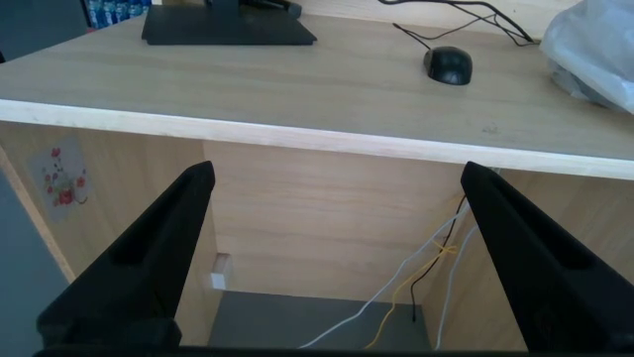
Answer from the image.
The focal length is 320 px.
Of the surface at (175, 105) and the surface at (206, 177), nearest the camera position is the surface at (206, 177).
The surface at (175, 127) sits 0.241 meters from the camera.
Along the camera's viewing axis, the surface at (437, 286) is 1.018 meters out.
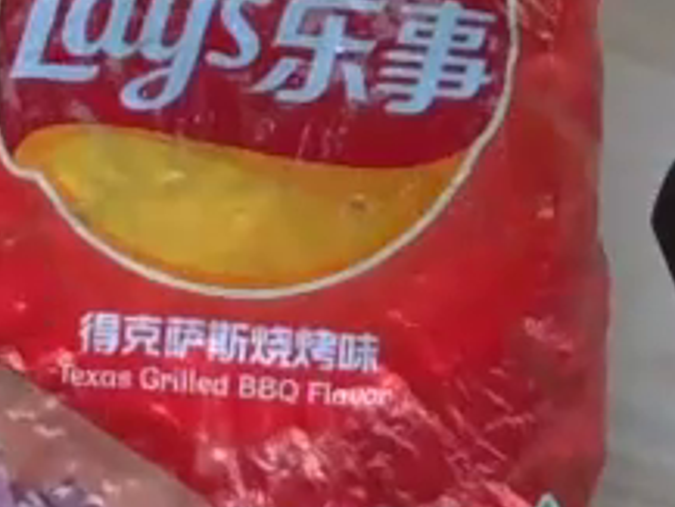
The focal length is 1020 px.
The surface at (418, 153) sits 0.159 meters from the camera.
Along the camera's viewing axis, the surface at (409, 284) is 0.160 meters out.
